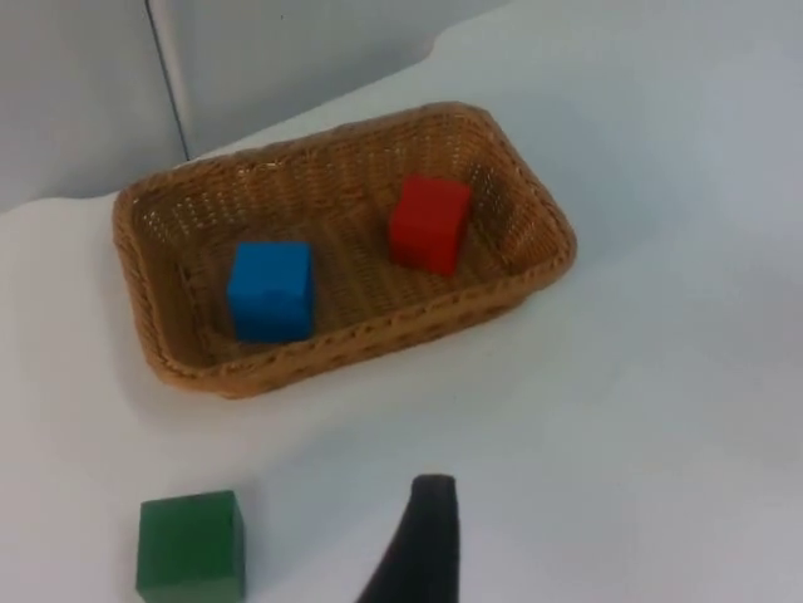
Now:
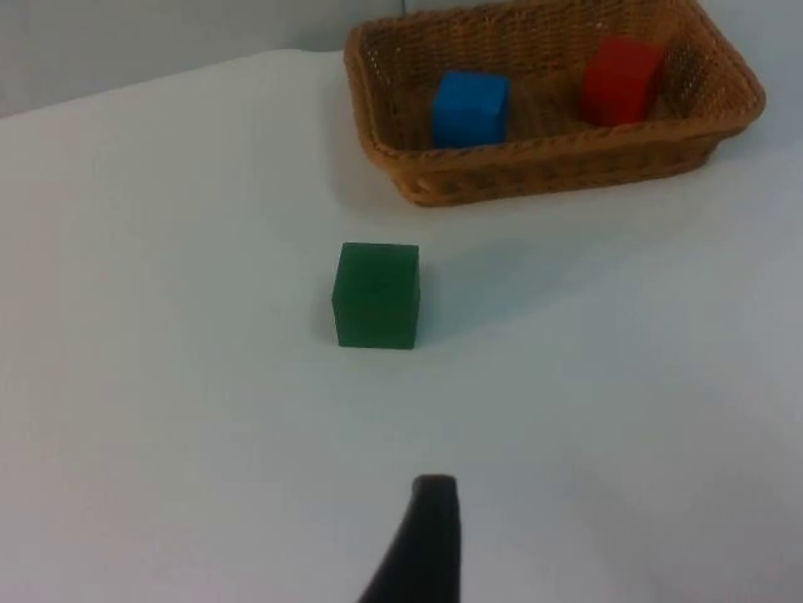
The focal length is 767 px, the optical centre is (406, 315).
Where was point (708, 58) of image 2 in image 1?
[513, 191]
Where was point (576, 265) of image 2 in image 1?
[412, 451]
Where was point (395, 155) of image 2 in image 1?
[192, 373]
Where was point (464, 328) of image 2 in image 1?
[300, 562]
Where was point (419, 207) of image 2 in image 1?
[229, 400]
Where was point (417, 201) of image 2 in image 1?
[225, 396]
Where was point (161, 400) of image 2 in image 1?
out of view
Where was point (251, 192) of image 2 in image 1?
[23, 410]
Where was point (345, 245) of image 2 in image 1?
[144, 508]
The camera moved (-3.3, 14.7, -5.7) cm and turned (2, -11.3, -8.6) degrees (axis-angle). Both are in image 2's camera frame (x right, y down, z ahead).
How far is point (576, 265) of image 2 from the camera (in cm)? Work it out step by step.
In image 1: (412, 451)
Lens distortion: small
With the camera's turn undone = (412, 451) rotated by (-2, 11.3, 8.6) degrees = (542, 492)
Shift in y = 492 - 265 = 227 px
Pixels from centre = 492 - 315 = 177 px
Depth = (focal length × move down - pixels from centre × move ahead) / shift = (767 × 14.7 - 177 × (-5.7)) / 227 = (11274.9 - (-1008.9)) / 227 = 12283.8 / 227 = 54.1 cm
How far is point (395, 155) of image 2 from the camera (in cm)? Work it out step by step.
In image 1: (192, 373)
Lens distortion: small
With the camera's turn undone = (192, 373) rotated by (-2, 11.3, 8.6) degrees = (340, 377)
Shift in y = 377 - 155 = 222 px
Pixels from centre = 377 - 315 = 62 px
Depth = (focal length × move down - pixels from centre × move ahead) / shift = (767 × 14.7 - 62 × (-5.7)) / 222 = (11274.9 - (-353.4)) / 222 = 11628.3 / 222 = 52.4 cm
